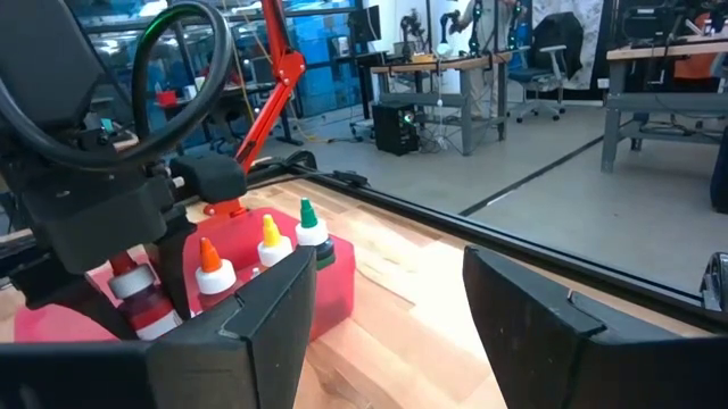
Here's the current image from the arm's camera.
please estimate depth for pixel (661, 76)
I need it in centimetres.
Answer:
233.3 cm
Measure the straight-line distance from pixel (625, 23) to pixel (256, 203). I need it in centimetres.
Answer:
265.4 cm
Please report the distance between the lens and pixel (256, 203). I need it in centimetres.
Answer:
66.3 cm
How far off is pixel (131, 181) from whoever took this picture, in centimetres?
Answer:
18.3 cm
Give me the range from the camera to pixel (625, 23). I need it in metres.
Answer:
2.252 m
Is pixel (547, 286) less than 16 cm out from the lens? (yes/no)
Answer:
yes
